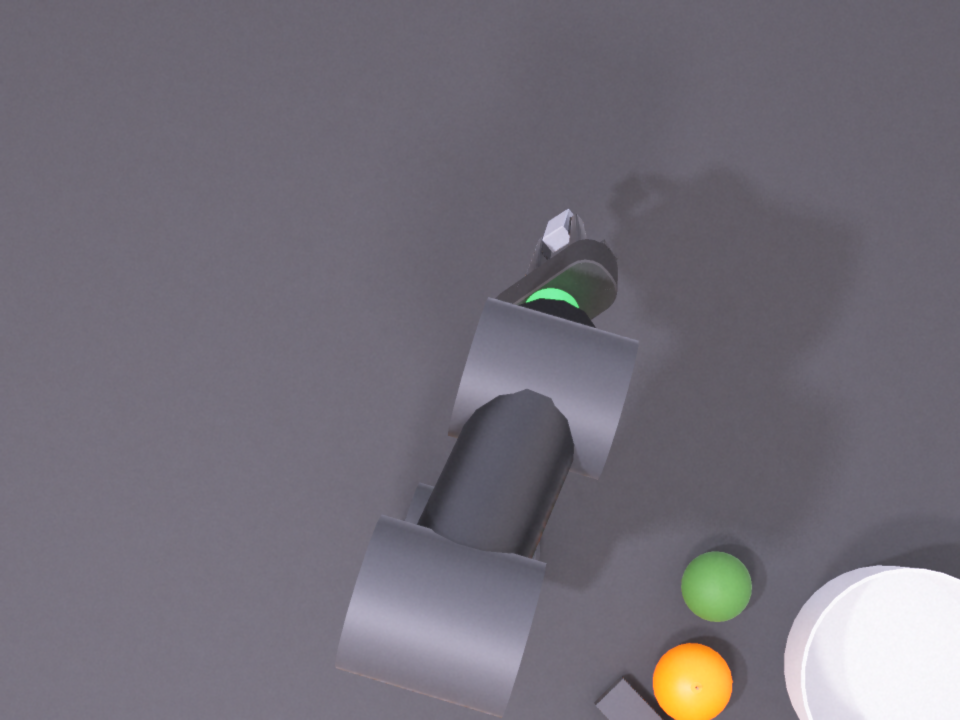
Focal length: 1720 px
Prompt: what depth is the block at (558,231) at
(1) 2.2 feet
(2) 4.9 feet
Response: 2

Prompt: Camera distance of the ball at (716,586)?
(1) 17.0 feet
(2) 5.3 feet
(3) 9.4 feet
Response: 2

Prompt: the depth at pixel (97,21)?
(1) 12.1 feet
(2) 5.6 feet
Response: 2

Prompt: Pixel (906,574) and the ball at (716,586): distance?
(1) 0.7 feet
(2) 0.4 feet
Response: 1

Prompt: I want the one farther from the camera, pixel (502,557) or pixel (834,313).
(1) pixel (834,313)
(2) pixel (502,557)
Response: 1

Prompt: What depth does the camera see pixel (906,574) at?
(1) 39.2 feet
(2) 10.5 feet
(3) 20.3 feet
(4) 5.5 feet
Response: 4

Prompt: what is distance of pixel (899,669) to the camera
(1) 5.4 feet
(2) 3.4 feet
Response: 1

